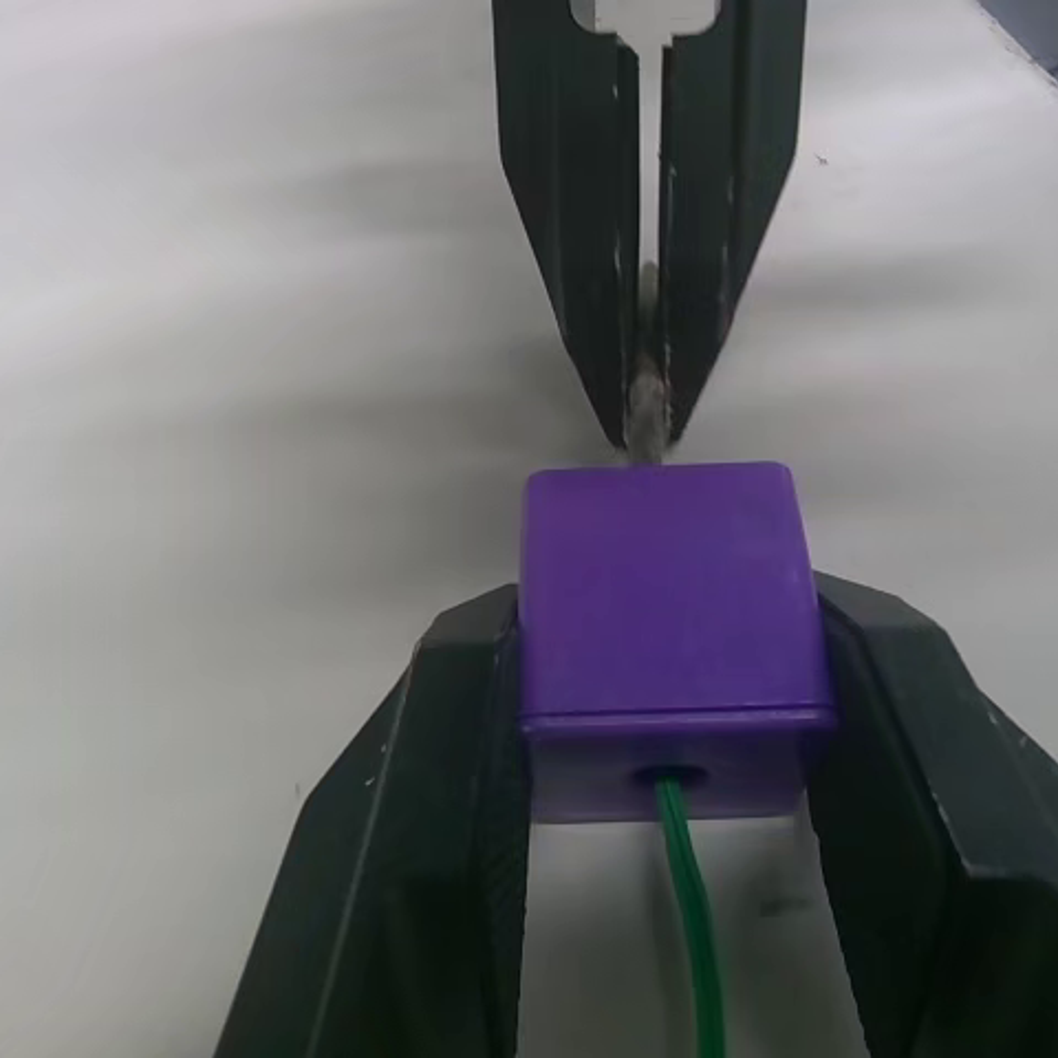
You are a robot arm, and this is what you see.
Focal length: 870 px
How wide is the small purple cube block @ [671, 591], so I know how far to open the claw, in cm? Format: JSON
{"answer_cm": 2.7}

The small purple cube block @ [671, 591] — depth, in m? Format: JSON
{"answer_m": 0.082}

